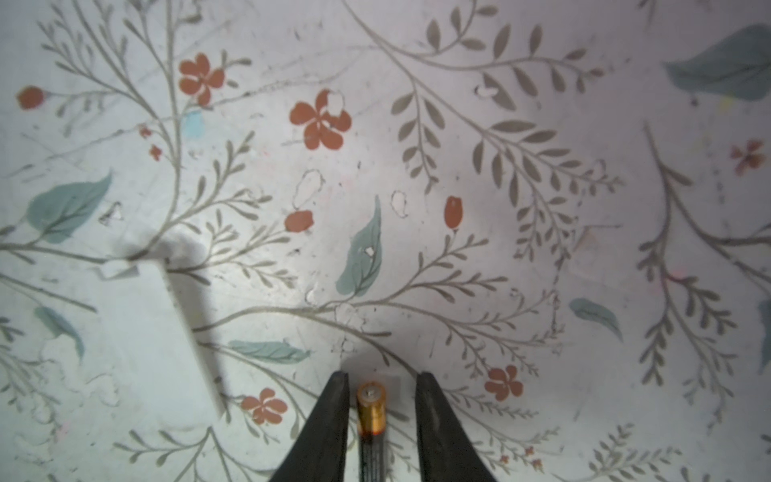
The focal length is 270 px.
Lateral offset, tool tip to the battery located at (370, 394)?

left: 0.3 cm

